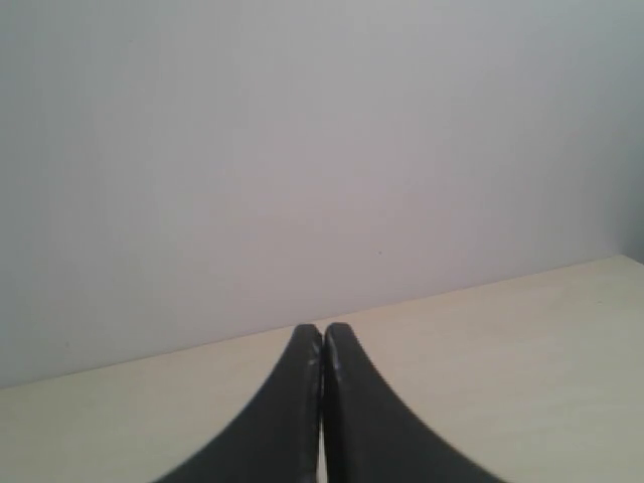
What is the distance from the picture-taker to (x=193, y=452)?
1.636ft

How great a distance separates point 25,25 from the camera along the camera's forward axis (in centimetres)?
55.8

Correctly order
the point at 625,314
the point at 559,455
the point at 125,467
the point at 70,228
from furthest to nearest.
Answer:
the point at 70,228 → the point at 625,314 → the point at 125,467 → the point at 559,455

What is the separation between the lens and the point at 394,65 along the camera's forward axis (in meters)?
0.60

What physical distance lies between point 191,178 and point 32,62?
0.709 feet

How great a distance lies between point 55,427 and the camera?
594 mm

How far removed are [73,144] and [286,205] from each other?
267 millimetres

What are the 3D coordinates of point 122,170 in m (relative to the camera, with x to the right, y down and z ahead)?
(-0.246, -0.065, 0.620)

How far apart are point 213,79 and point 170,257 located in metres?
0.24

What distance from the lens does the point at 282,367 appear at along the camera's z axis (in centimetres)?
9.4

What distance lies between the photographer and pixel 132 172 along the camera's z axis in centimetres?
62.2

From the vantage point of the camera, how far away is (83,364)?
2.293 feet

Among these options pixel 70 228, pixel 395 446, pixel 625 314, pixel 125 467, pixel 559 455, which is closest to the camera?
pixel 395 446

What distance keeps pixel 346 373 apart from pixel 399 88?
0.56 meters

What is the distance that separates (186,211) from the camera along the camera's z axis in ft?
2.11

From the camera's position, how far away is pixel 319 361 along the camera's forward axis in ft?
0.33

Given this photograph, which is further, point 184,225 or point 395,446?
point 184,225

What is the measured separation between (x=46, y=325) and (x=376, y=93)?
21.20 inches

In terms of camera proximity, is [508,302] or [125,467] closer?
[125,467]

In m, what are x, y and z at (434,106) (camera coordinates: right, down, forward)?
(0.141, -0.145, 0.619)

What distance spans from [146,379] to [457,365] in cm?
39.9

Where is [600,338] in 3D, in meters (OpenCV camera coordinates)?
(0.305, 0.127, 0.546)

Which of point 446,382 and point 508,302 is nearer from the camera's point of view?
point 446,382
